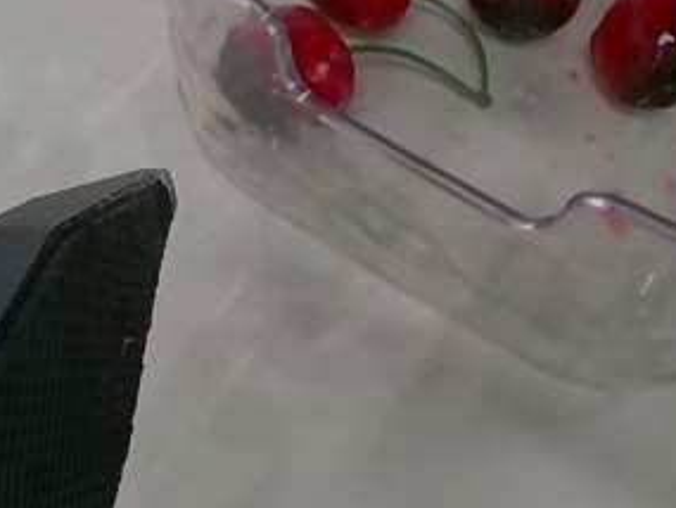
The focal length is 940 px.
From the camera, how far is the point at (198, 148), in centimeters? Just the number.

21.8

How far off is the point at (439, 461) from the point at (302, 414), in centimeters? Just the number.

2.8

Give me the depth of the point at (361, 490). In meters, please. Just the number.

0.184

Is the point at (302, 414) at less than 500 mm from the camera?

Yes.

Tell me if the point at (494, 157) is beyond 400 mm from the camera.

No.

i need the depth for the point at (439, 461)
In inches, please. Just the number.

7.4

